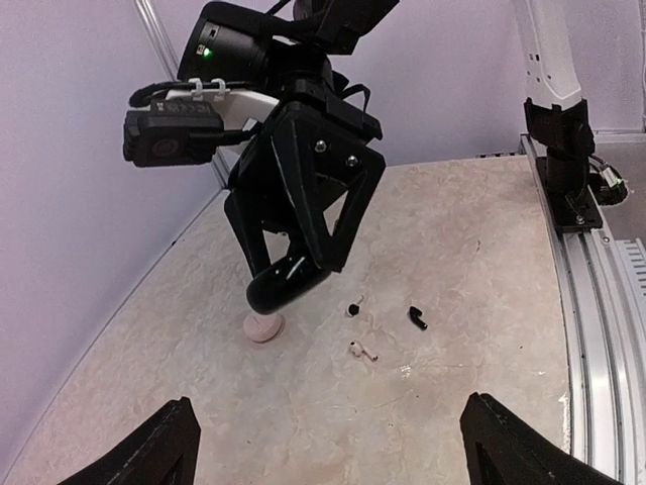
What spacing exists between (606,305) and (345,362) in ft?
0.951

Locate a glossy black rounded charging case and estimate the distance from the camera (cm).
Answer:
(288, 288), 16.8 cm

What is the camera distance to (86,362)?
0.501 meters

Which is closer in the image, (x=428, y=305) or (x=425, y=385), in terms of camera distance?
(x=425, y=385)

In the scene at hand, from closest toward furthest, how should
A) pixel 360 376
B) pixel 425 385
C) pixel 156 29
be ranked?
pixel 425 385 → pixel 360 376 → pixel 156 29

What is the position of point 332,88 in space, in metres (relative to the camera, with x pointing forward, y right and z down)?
(0.256, 0.006, -0.118)

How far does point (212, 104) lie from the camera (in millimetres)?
188

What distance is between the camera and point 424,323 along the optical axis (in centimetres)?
36.5

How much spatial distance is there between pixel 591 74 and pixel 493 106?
217mm

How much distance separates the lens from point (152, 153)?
0.566 feet

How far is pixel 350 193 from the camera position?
0.192 meters

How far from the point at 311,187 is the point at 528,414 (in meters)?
0.264

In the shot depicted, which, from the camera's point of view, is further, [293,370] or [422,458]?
[293,370]

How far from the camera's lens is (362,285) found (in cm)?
44.9

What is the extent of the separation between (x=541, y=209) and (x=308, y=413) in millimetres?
406

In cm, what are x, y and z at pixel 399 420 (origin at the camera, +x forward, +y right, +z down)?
(29.2, 6.8, 16.1)

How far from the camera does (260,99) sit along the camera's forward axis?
0.653 ft

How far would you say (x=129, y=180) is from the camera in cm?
67.5

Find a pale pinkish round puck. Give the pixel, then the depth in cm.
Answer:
[264, 325], 42.7 cm
